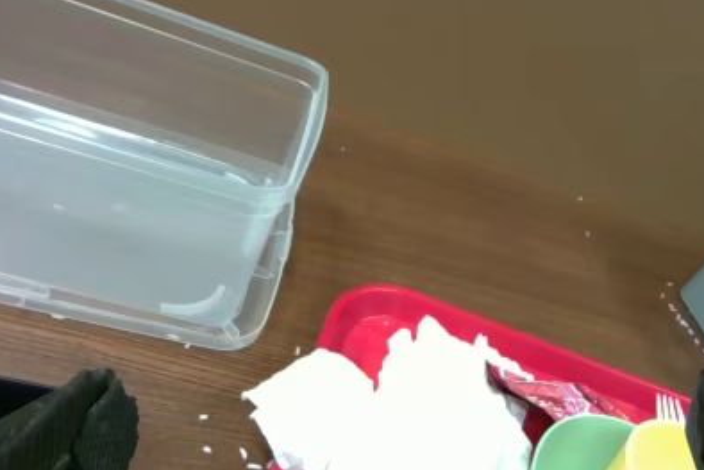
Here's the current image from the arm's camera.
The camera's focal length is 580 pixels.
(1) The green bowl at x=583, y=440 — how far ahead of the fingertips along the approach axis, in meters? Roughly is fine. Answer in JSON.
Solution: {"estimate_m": 0.14}
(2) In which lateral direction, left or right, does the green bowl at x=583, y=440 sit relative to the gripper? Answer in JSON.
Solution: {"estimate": "right"}
